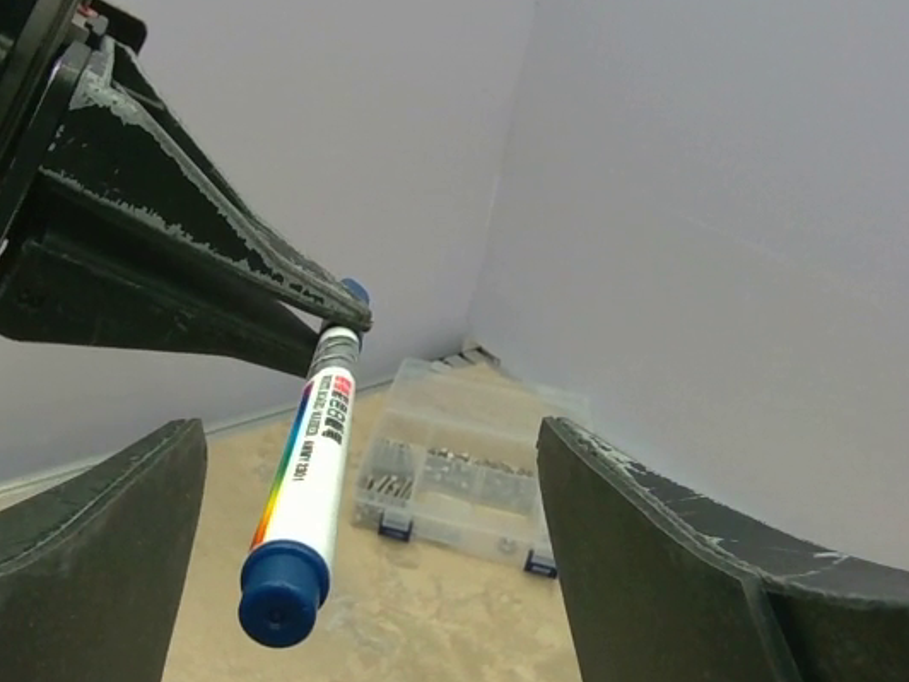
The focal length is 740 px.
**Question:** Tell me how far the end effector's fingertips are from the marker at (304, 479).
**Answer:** It measures 4.4 cm.

